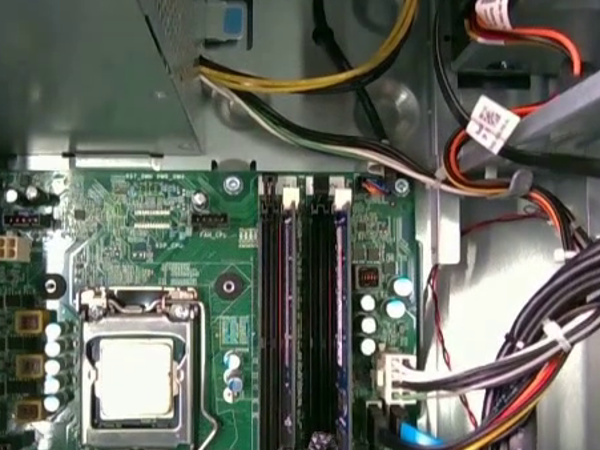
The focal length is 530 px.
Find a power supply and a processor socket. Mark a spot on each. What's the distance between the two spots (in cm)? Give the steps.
Power supply: at (5, 43), depth ≈ 12.4 cm
Processor socket: at (137, 378), depth ≈ 21.6 cm
Offset across the image ≈ 10.0 cm
Depth offset = 21.6 - 12.4 = 9.2 cm
Straight-line distance = √(offset across the image² + depth offset²) = √(10.0² + 9.2²) = 13.6 cm
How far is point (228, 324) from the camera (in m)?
0.22
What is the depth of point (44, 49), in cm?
12.8
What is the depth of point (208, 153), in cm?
23.6
